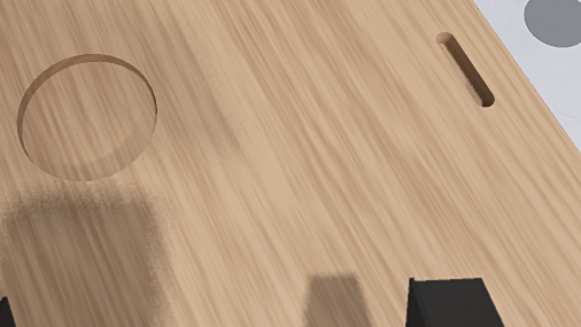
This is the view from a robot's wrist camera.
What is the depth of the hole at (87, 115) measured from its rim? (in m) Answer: 0.005 m
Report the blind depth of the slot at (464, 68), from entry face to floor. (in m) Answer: 0.006 m
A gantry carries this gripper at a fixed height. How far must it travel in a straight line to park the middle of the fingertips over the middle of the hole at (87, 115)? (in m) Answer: 0.072 m
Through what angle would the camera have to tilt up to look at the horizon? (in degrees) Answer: 70 degrees
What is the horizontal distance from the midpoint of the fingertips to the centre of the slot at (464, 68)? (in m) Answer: 0.100 m
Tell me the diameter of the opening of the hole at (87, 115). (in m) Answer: 0.038 m
